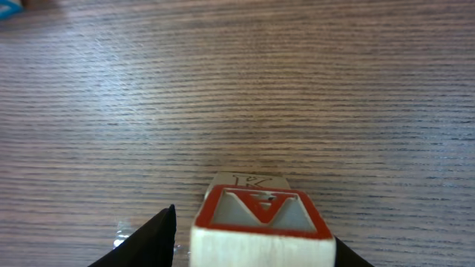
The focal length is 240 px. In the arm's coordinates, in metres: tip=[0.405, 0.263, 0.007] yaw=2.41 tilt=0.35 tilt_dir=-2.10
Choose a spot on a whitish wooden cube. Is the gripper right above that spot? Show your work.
Whitish wooden cube: at (260, 228)
Where the gripper would land: (237, 206)
Offset right in the picture ≈ 0.008 m
Offset up in the picture ≈ 0.017 m (measured in the arm's xy plane; from this camera angle, the point appears below the landing spot)
Picture right, in the arm's axes = (cos(yaw), sin(yaw)) = (cos(2.41), sin(2.41)) = (-0.744, 0.668)
Picture up, in the arm's axes = (-sin(yaw), cos(yaw)) = (-0.668, -0.744)
Move = offset right * picture right + offset up * picture up = 0.008 * (-0.744, 0.668) + 0.017 * (-0.668, -0.744) = (-0.017, -0.007) m
New position = tip + move = (0.405, 0.263) + (-0.017, -0.007) = (0.388, 0.256) m
Length of the move = sqrt((-0.017)^2 + (-0.007)^2) = 0.018 m
Lined up (within 0.02 m)? 0.018 < 0.02, so yes
